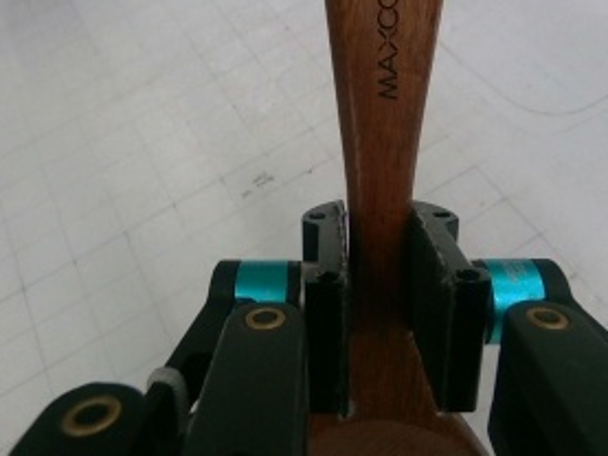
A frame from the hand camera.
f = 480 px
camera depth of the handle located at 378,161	8.9 cm
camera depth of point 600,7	22.4 cm
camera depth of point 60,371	18.5 cm
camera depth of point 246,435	4.8 cm
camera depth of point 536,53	21.7 cm
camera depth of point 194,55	25.5 cm
